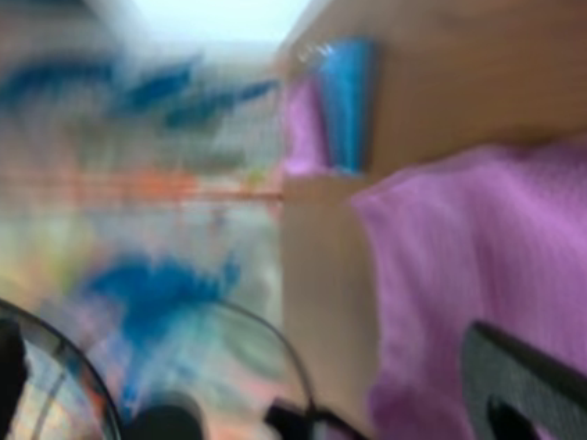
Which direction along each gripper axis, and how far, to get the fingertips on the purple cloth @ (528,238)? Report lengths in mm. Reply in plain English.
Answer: It's 146 millimeters to the right, 45 millimeters down and 123 millimeters forward.
